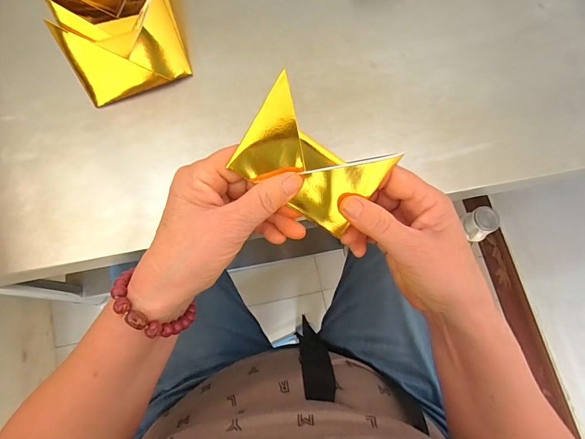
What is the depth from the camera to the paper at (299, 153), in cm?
24.5
